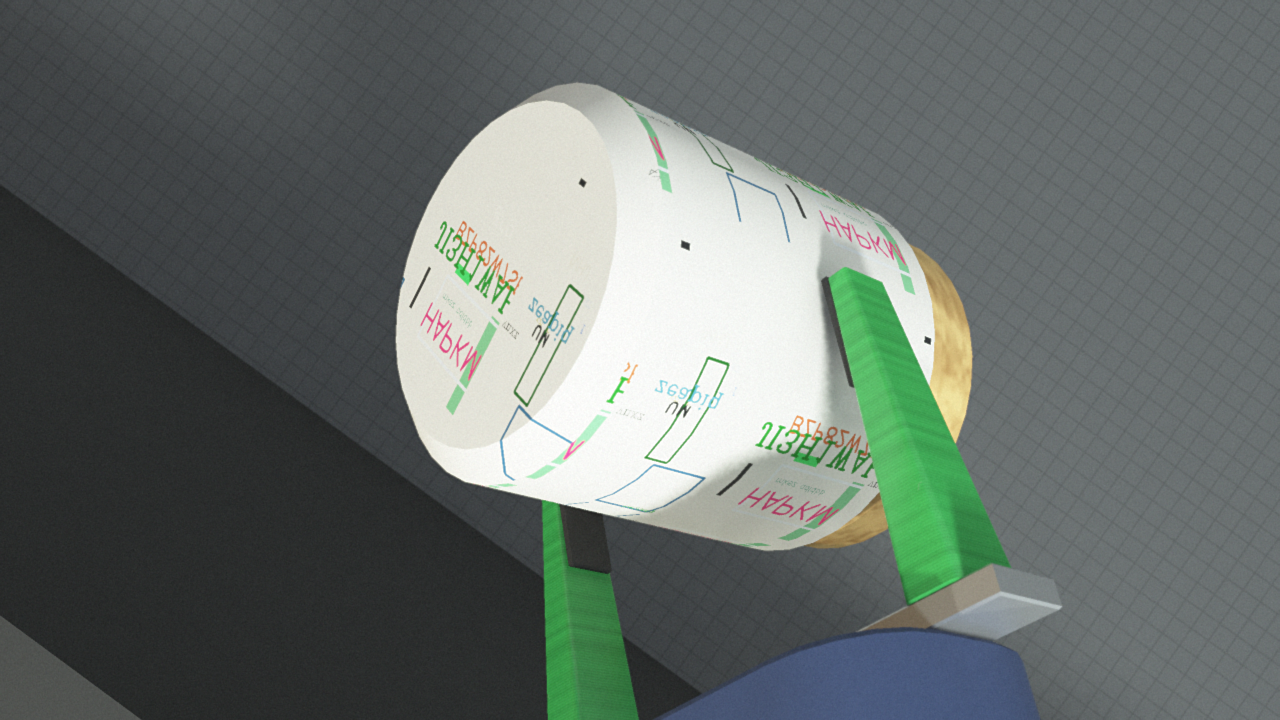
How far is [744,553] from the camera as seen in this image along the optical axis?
1.250 m

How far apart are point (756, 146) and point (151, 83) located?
1.634 ft

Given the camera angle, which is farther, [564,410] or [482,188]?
[482,188]

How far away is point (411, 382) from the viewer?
328 millimetres

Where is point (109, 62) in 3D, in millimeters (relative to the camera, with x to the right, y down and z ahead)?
(-435, -244, 1277)

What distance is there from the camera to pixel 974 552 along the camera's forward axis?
273 mm

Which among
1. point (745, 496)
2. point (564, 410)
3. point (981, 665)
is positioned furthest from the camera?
point (745, 496)

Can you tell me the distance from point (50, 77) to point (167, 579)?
902 mm

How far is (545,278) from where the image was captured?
301 millimetres

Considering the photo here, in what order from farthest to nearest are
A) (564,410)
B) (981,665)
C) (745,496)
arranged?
1. (745,496)
2. (564,410)
3. (981,665)

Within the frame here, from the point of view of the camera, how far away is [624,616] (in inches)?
49.08

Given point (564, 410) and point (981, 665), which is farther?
point (564, 410)

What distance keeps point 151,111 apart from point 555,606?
103.5 cm

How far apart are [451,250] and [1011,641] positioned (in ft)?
3.307

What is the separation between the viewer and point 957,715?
0.845 feet

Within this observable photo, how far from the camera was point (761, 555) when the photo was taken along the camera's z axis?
1250 mm

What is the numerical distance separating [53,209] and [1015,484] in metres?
0.811

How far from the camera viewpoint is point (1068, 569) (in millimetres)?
1250

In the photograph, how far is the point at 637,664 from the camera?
44.49 inches

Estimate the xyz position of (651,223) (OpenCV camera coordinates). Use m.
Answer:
(0.002, -0.025, 0.287)

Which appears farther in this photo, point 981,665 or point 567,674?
point 567,674

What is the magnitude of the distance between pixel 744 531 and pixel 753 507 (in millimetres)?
14

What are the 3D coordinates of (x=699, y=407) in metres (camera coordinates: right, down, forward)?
(0.011, 0.009, 0.299)
